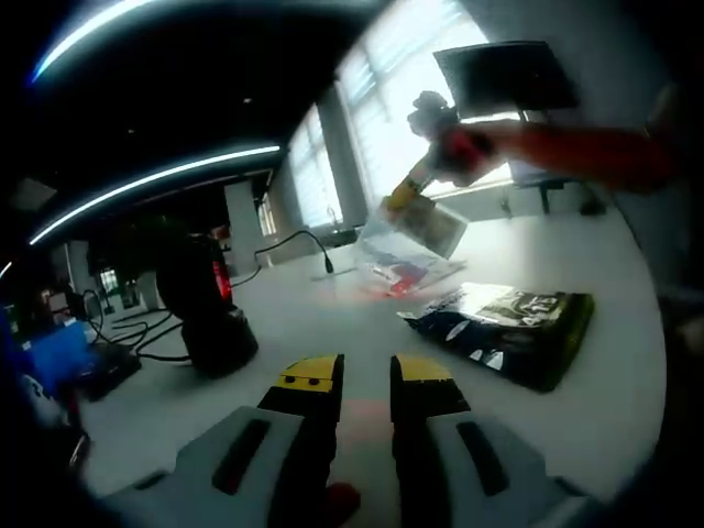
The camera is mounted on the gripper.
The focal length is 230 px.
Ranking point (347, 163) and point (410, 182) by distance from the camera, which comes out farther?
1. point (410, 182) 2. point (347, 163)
2.
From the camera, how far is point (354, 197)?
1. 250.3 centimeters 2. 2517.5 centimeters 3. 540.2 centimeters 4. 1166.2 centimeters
1.
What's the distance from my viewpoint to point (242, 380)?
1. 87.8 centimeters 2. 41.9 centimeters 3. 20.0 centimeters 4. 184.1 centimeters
3.
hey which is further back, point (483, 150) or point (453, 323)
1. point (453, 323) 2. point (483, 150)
2.
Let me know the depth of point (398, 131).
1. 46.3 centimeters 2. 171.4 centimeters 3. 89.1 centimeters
2.
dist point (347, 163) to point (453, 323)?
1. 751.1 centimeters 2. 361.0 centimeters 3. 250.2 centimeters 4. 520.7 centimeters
3.
